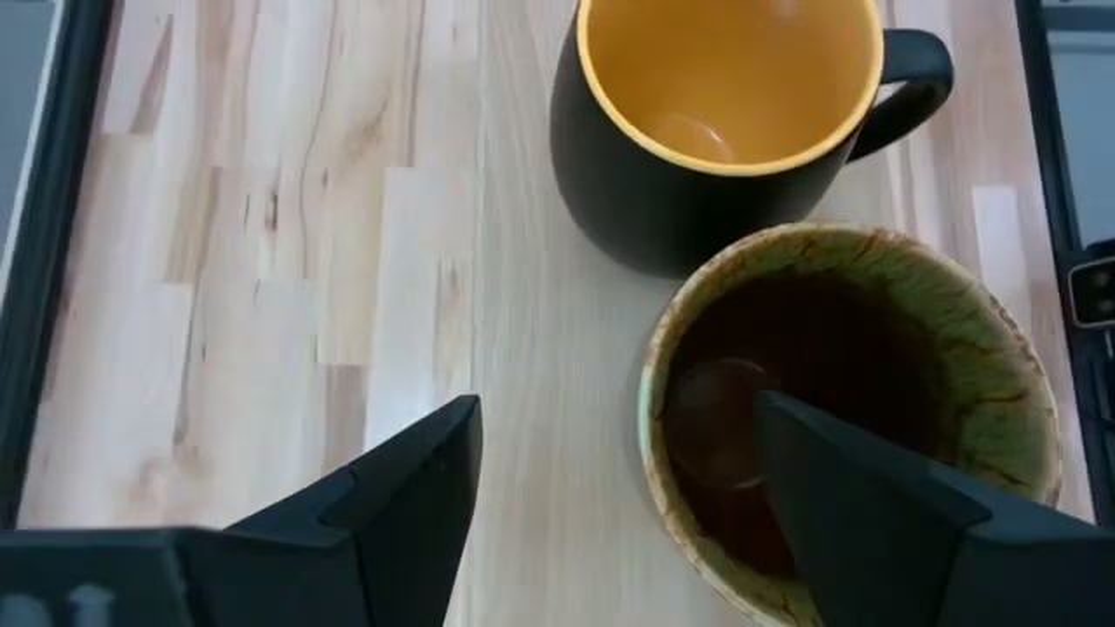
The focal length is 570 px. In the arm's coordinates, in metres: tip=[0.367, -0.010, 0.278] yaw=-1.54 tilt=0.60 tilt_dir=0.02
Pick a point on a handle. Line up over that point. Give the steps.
Handle: at (919, 61)
Going straight down, the gripper lands at: (585, 444)
Error right in the picture ≈ 0.109 m
Error up in the picture ≈ 0.120 m
Picture right, in the arm's axes = (cos(yaw), sin(yaw)) = (cos(-1.54), sin(-1.54)) = (0.031, -1.000)
Picture up, in the arm's axes = (-sin(yaw), cos(yaw)) = (1.000, 0.031)
Move = error right × picture right + error up × picture up = 0.109 × (0.031, -1.000) + 0.120 × (1.000, 0.031) = (0.123, -0.105) m
Goal = tip + move = (0.367, -0.010) + (0.123, -0.105) = (0.490, -0.115) m
Distance to move = √(0.123² + (-0.105)²) = 0.162 m
Already lined up (within 0.02 m)? 0.162 ≥ 0.02, so no
